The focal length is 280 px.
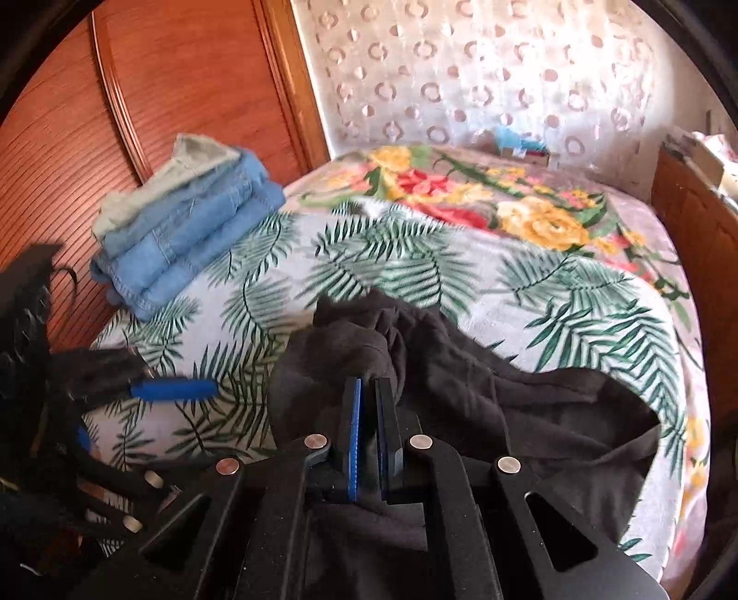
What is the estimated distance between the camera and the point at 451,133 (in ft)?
4.743

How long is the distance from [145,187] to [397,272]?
1.029 ft

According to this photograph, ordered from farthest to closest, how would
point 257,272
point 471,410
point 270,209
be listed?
point 270,209
point 257,272
point 471,410

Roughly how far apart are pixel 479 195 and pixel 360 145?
4.343 ft

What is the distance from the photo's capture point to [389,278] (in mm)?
251

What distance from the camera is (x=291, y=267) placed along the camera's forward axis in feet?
0.948

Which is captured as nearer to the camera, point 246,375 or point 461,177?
point 246,375

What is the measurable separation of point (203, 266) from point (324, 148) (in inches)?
75.20

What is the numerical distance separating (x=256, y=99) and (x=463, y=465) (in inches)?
46.09

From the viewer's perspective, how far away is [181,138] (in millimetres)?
278

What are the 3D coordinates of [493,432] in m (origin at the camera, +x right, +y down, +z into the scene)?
(0.064, 0.058, 0.125)

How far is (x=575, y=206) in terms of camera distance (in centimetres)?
71.0

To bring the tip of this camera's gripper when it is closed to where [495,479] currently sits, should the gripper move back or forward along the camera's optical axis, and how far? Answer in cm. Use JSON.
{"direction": "back", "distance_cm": 7.0}

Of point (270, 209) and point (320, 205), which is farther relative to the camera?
point (320, 205)

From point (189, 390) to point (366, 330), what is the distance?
115mm

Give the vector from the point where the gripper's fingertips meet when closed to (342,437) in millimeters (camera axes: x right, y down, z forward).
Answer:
(-8, -2, -52)

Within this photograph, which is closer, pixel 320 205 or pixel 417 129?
pixel 320 205

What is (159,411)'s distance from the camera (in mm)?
178

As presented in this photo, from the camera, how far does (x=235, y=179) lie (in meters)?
0.285

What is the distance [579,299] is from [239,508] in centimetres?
26.6

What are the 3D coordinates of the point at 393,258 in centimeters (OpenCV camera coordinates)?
(2.6, -5.7, 26.9)

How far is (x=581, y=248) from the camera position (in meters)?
0.585

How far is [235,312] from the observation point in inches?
9.86

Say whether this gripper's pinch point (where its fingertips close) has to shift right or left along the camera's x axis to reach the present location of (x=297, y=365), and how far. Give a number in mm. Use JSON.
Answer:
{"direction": "left", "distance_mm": 41}

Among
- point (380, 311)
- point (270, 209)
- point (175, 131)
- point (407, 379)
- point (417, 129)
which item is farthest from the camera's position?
point (417, 129)

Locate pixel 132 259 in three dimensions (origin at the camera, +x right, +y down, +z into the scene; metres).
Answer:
(-0.258, -0.064, 0.228)

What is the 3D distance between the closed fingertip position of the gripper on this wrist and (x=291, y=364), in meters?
0.054
